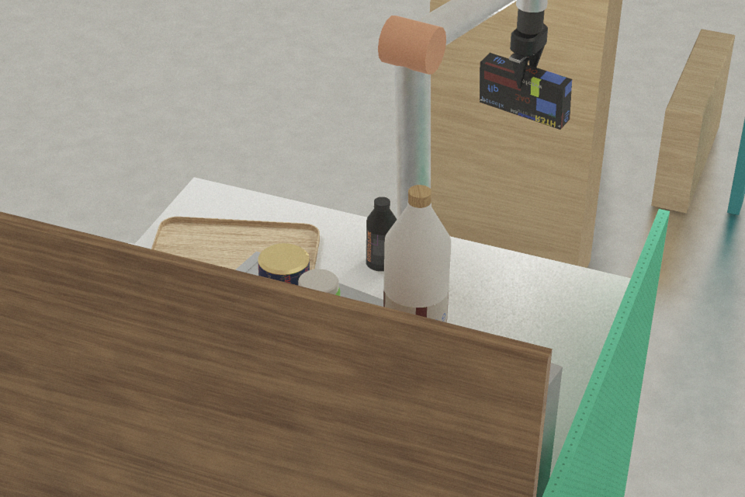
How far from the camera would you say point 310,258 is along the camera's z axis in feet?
9.219

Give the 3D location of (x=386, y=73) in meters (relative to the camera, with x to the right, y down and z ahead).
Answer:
(0.049, -0.596, 5.058)

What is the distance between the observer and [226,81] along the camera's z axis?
4996 mm

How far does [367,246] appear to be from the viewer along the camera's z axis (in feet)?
9.090

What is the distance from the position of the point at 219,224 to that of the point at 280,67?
7.406 ft

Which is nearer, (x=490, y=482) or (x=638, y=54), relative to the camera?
(x=490, y=482)

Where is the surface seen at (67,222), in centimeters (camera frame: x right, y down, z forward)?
(-88.7, -7.6, 432.2)

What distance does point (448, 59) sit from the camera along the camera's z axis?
3.785 m

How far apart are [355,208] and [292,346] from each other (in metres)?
2.528

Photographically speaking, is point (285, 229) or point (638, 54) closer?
point (285, 229)

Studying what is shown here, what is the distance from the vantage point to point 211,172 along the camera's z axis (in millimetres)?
4545

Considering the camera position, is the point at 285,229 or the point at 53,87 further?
the point at 53,87

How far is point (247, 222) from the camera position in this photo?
288.8 cm

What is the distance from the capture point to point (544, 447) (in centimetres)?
216.1

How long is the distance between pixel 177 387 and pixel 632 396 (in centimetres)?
110.0

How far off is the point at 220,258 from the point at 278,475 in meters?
0.845

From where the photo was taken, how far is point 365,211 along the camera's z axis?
172.71 inches
